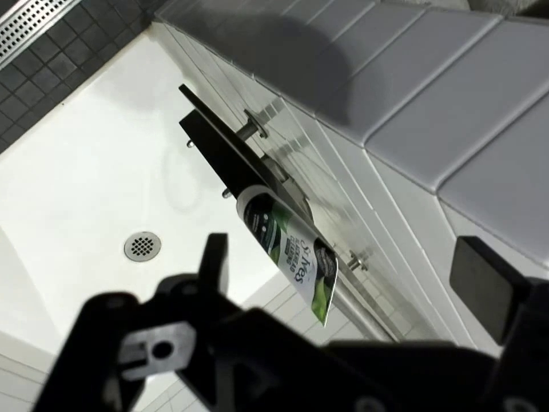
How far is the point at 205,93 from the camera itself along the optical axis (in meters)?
1.184

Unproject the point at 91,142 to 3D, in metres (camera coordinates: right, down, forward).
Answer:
(-0.497, -0.172, 1.129)

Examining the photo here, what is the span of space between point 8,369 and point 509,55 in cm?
147.7

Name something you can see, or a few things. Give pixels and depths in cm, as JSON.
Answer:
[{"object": "pale shower floor", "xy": [88, 189], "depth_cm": 118.8}, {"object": "round drain", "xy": [143, 246], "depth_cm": 136.7}]

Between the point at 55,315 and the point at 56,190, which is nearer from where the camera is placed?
the point at 56,190

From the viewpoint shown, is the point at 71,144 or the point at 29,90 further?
the point at 71,144

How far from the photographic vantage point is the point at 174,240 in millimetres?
1408

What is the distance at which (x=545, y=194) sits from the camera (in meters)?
0.209

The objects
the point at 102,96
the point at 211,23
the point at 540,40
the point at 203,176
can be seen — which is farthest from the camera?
the point at 203,176

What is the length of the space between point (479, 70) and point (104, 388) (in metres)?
0.298

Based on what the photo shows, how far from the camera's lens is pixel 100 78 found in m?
1.065

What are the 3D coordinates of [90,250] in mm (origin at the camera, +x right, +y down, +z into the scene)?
(-570, 139, 1287)

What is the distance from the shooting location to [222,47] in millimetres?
608

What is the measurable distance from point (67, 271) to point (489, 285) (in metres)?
1.363

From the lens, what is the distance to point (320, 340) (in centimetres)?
138.9

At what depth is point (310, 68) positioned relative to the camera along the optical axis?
16.53 inches

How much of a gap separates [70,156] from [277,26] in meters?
0.815

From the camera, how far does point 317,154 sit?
0.496m
